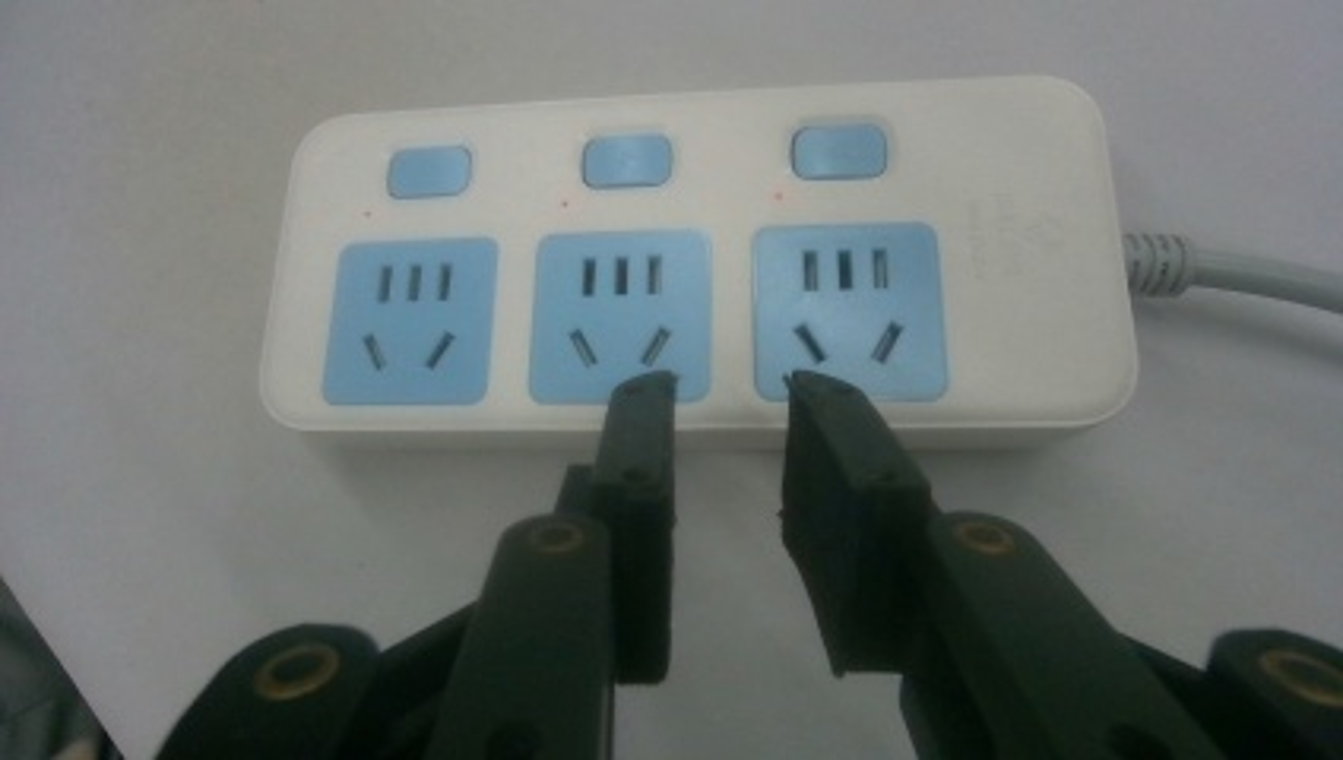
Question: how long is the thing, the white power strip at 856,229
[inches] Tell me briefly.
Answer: It measures roughly 6.4 inches.

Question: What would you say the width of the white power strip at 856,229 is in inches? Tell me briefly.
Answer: Roughly 2.8 inches.

